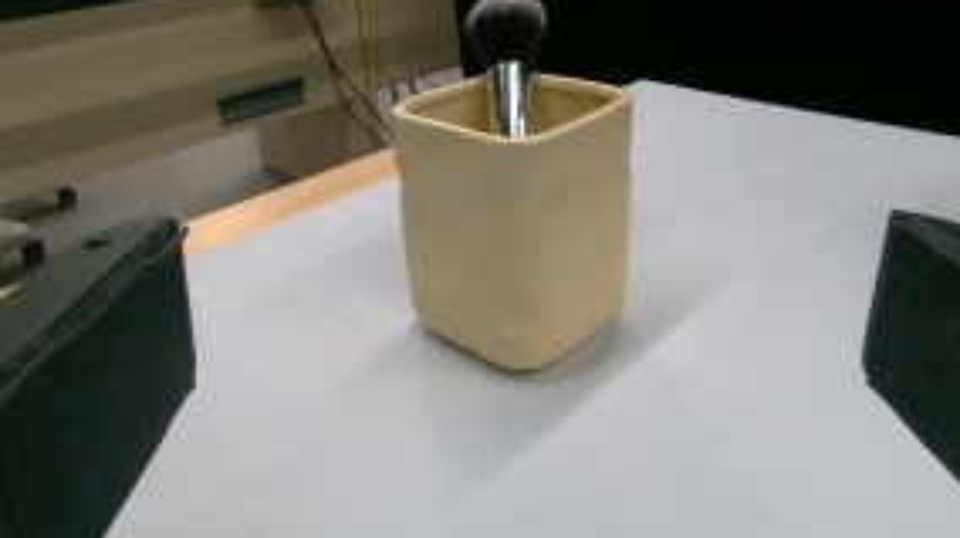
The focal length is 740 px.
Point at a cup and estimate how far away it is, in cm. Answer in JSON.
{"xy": [508, 214], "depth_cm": 27.6}
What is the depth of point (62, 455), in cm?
6.6
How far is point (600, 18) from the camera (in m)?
1.50
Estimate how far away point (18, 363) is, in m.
0.06
